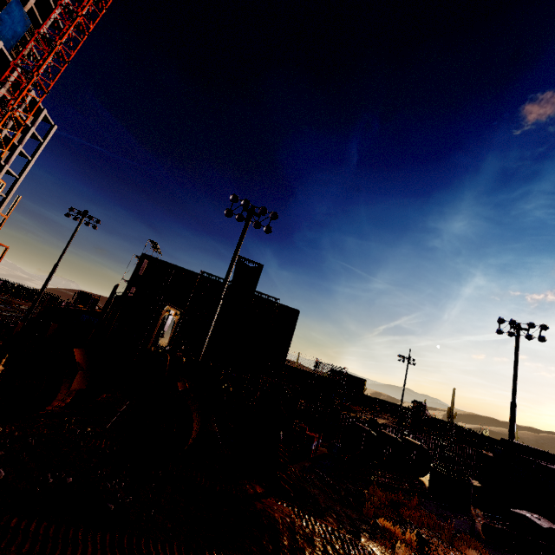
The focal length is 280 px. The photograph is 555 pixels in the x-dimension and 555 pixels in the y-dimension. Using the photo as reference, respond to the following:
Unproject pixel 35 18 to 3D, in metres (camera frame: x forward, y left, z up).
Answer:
(45.66, 39.88, 42.59)

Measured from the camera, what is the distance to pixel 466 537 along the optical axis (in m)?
8.99

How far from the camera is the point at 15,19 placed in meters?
39.8

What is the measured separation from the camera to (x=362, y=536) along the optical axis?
738 cm

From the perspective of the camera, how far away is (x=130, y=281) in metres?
36.9

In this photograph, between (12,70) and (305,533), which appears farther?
(12,70)

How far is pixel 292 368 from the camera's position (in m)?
41.2

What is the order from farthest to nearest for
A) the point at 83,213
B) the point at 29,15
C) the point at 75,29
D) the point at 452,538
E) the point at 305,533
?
the point at 29,15 > the point at 75,29 > the point at 83,213 > the point at 452,538 > the point at 305,533

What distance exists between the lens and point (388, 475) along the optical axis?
44.1ft

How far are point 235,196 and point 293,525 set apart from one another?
1351 centimetres

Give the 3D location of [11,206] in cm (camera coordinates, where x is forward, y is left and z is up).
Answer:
(4403, 4217, 1121)

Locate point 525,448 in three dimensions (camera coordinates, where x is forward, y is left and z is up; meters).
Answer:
(13.45, -12.04, -8.30)

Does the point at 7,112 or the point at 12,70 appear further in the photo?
the point at 12,70

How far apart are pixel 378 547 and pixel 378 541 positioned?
0.44 metres

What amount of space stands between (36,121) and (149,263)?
33046 mm

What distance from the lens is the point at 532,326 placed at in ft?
64.5

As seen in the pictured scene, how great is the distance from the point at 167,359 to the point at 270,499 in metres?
4.99

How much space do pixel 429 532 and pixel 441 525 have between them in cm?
130

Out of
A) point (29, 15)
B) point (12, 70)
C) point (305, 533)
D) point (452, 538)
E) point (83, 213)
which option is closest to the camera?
point (305, 533)

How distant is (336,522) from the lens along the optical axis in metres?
7.75

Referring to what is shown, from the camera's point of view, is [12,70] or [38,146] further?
[38,146]

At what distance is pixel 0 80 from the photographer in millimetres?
29469

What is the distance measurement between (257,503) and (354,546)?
2469 mm
